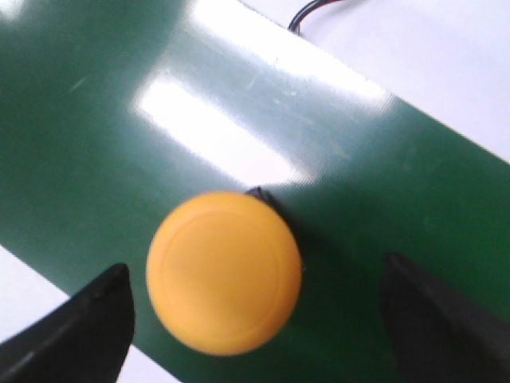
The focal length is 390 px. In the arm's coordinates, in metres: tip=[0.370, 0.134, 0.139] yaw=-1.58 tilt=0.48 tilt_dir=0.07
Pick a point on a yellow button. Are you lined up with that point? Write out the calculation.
Yellow button: at (225, 271)
Where the gripper would land: (262, 290)
Offset right in the image ≈ -0.009 m
Offset up in the image ≈ 0.008 m
Image right, in the arm's axes = (cos(yaw), sin(yaw)) = (cos(-1.58), sin(-1.58)) = (-0.009, -1.000)
Image up, in the arm's axes = (-sin(yaw), cos(yaw)) = (1.000, -0.009)
Move = offset right × image right + offset up × image up = -0.009 × (-0.009, -1.000) + 0.008 × (1.000, -0.009) = (0.008, 0.009) m
Goal = tip + move = (0.370, 0.134) + (0.008, 0.009) = (0.378, 0.143) m
Length of the move = √(0.008² + 0.009²) = 0.012 m
Lined up (within 0.02 m)? 0.012 < 0.02, so yes
